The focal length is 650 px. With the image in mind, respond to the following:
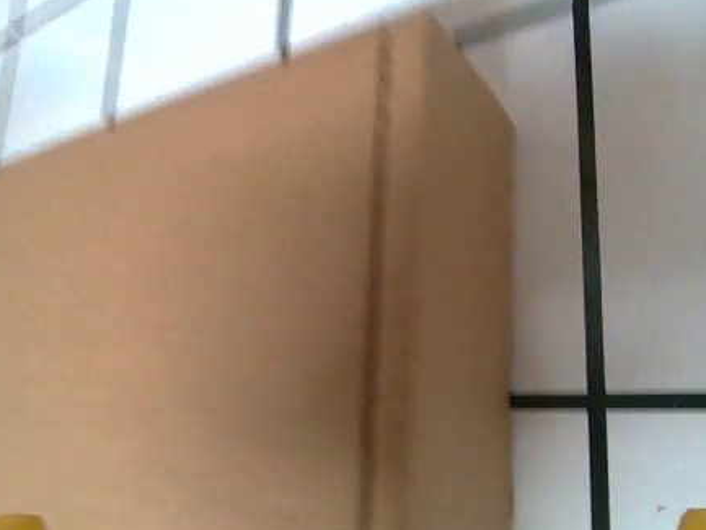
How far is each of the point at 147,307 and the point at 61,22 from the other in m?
0.237

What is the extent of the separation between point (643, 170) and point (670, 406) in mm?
52

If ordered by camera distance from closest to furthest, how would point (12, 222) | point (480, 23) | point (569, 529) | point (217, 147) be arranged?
1. point (569, 529)
2. point (217, 147)
3. point (480, 23)
4. point (12, 222)

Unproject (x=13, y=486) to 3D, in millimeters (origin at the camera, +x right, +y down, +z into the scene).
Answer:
(-96, 63, 176)

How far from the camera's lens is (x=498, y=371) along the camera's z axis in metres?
0.145

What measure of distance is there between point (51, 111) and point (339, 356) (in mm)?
257

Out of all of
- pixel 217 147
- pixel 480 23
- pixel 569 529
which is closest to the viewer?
pixel 569 529

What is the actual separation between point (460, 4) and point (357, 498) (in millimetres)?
140

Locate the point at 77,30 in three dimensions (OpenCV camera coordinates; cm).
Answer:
(-13.3, -11.3, 31.6)

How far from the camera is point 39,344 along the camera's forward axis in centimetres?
18.2

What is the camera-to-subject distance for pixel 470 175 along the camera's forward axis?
143mm

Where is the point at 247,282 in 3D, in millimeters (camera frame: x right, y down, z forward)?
(-23, 4, 140)

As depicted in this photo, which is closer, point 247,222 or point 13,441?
point 247,222

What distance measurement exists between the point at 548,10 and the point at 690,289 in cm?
8.1

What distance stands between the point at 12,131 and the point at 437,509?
31.1 centimetres

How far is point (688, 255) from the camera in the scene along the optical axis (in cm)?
13.5

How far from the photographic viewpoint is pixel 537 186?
15.9 cm

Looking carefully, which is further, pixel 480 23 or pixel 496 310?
pixel 480 23

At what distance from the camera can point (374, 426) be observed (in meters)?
0.113

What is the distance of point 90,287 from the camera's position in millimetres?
173

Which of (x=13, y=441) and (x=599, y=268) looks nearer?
(x=599, y=268)

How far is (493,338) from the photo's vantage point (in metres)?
0.145

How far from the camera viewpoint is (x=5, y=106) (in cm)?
34.4
